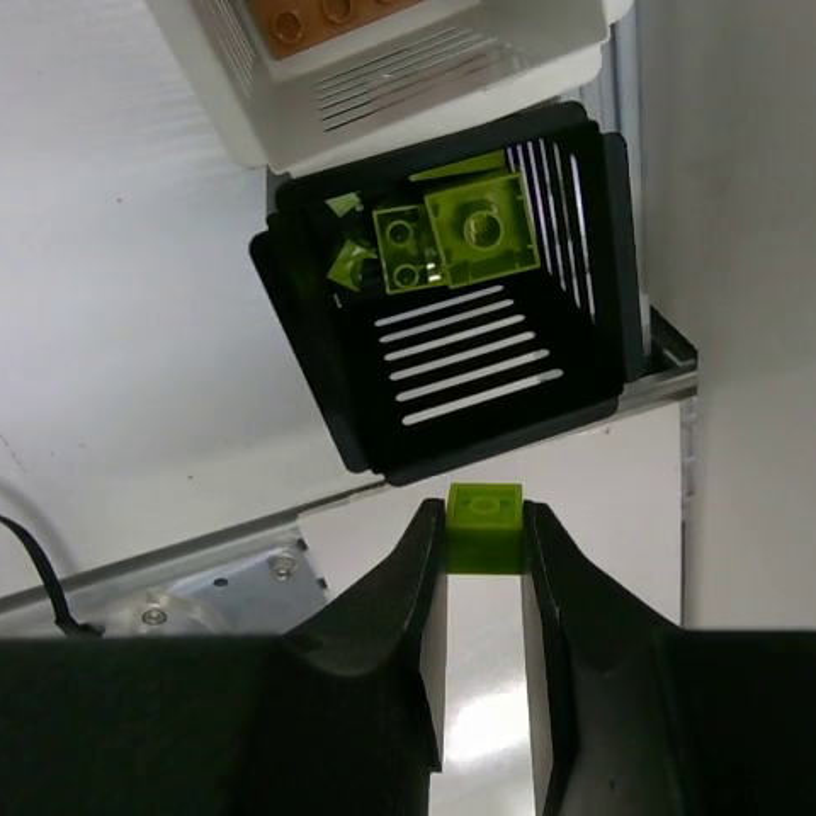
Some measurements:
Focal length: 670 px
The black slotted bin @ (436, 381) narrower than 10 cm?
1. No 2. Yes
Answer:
2. Yes
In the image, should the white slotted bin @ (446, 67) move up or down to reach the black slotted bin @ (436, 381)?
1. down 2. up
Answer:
1. down
